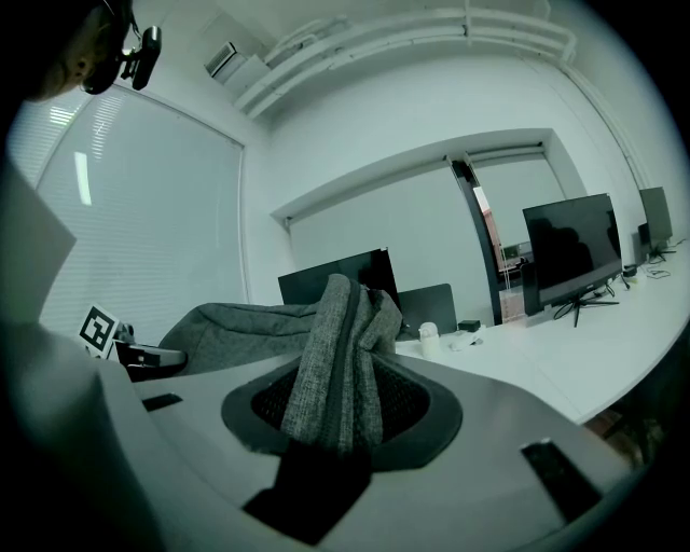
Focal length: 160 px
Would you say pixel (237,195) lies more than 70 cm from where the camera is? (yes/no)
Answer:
Yes
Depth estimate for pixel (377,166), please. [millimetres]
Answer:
882 mm
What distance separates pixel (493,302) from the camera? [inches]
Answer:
29.6 in
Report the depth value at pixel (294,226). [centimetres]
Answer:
127.0 cm
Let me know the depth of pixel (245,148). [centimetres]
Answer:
100.8 cm
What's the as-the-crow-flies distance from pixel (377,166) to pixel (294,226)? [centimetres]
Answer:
77.3 cm
